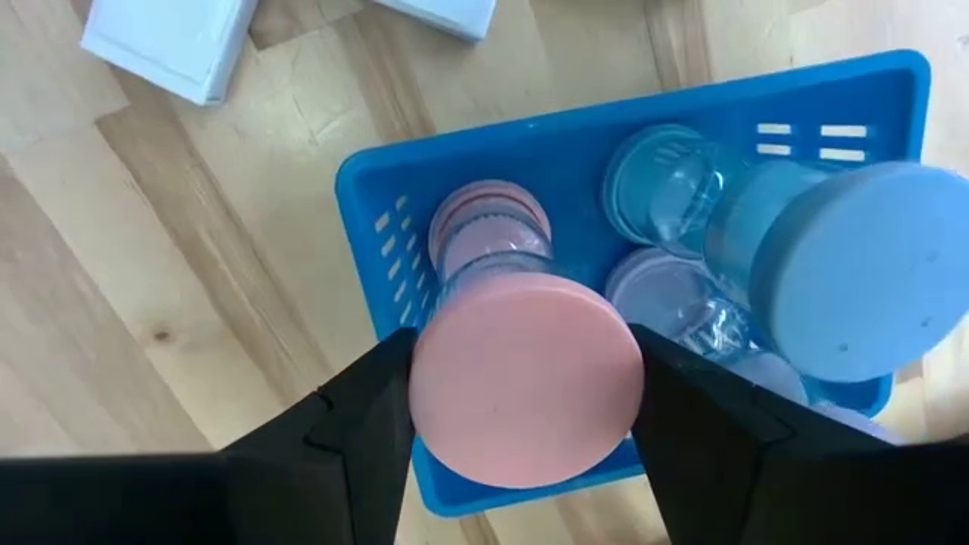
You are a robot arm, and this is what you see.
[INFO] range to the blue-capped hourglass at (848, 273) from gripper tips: 0.063 m
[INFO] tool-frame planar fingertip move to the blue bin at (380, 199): Left by 0.038 m, up by 0.026 m
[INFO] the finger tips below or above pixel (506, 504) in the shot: Above
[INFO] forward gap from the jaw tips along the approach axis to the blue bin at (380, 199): 0.038 m
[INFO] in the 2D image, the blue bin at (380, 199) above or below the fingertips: Above
